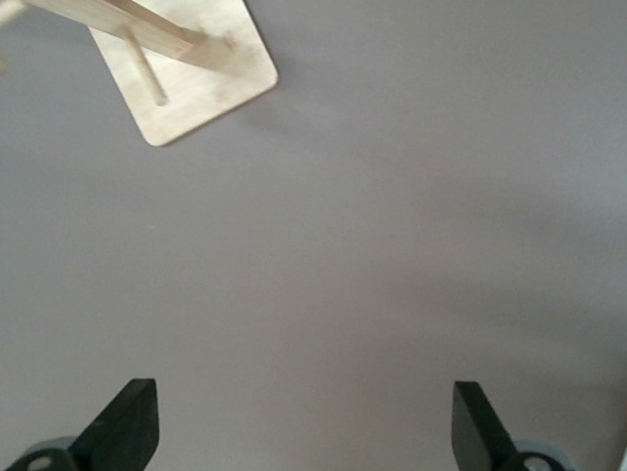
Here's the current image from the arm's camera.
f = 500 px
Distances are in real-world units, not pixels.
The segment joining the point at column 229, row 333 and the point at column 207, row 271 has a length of 3.0 inches.
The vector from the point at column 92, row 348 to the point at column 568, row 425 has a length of 21.8 inches.
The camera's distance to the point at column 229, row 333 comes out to 22.9 inches.
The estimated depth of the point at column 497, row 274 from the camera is 20.7 inches.
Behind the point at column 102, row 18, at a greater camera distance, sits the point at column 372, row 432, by 8.0 inches.
